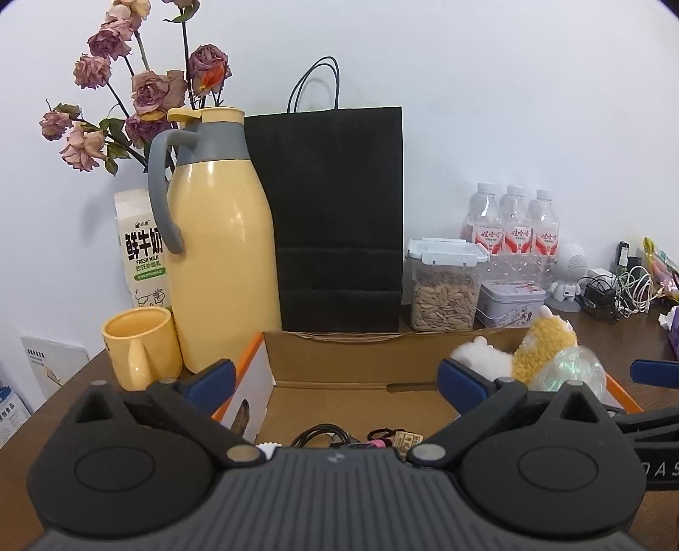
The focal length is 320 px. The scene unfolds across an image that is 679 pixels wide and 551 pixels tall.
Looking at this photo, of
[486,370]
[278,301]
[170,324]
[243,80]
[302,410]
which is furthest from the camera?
[243,80]

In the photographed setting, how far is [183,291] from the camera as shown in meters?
0.32

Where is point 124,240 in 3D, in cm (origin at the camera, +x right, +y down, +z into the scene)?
(-30.6, -6.0, 37.9)

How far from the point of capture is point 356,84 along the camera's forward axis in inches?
18.79

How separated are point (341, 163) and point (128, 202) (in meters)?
0.32

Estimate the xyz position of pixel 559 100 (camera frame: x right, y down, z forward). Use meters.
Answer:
(0.454, -0.374, 0.448)

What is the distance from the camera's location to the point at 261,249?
0.35m

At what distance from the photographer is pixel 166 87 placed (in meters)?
0.30

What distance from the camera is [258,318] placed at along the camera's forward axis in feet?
1.18

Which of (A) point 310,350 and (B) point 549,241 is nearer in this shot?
(A) point 310,350

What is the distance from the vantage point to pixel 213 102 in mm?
355

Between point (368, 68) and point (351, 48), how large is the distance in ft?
0.17

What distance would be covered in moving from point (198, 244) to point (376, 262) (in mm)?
247

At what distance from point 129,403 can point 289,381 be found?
273 mm

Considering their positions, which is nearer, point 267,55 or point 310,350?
point 310,350

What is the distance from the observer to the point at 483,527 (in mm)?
36

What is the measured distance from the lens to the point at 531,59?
426mm

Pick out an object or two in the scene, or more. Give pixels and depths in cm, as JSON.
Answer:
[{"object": "plain white wall", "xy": [509, 106], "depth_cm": 46.7}]
